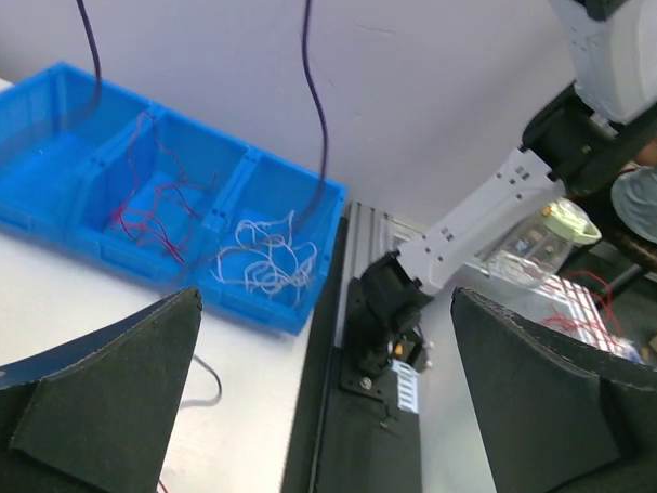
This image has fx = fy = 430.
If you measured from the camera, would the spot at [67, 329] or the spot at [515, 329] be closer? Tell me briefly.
The spot at [515, 329].
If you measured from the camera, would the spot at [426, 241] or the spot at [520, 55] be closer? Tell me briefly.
The spot at [426, 241].
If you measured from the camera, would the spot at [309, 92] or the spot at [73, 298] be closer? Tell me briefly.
The spot at [73, 298].
